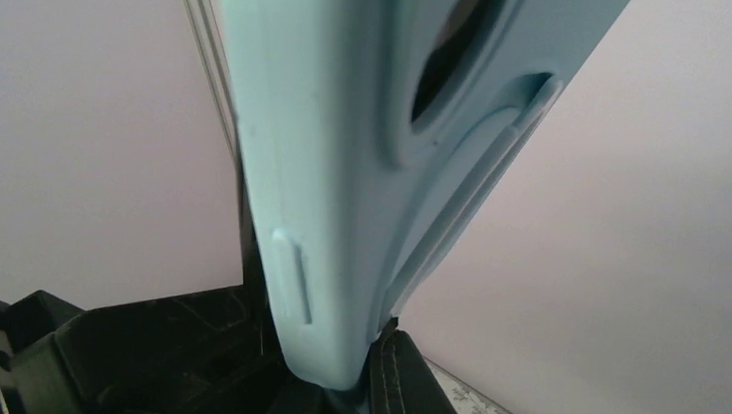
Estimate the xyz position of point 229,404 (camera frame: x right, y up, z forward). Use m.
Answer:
(-0.027, -0.040, 0.084)

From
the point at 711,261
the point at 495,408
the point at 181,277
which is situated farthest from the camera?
the point at 181,277

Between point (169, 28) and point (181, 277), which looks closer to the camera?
point (169, 28)

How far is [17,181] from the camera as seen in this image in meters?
0.551

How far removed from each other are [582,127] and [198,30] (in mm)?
579

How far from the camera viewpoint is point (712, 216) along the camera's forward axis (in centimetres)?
27.5

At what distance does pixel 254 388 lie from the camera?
8.8 cm

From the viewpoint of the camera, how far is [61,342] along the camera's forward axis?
82 millimetres

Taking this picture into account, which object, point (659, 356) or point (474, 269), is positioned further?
point (474, 269)

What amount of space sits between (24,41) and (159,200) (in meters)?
0.278

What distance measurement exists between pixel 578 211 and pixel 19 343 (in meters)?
0.350

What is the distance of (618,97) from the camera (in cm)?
28.5

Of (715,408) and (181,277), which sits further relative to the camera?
(181,277)

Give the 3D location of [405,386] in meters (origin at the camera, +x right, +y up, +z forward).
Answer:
(0.006, -0.028, 0.067)

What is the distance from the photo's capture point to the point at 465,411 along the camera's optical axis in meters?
0.528

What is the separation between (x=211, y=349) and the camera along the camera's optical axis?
3.67 inches

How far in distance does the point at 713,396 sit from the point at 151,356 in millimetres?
405

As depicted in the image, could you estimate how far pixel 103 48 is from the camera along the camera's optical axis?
576 millimetres

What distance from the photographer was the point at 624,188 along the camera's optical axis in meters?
0.307

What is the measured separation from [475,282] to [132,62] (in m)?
0.560

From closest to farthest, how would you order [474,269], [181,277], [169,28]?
1. [474,269]
2. [169,28]
3. [181,277]

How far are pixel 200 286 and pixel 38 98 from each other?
399 millimetres

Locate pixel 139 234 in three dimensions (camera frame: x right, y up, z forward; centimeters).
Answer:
(-36.9, -4.5, 68.2)
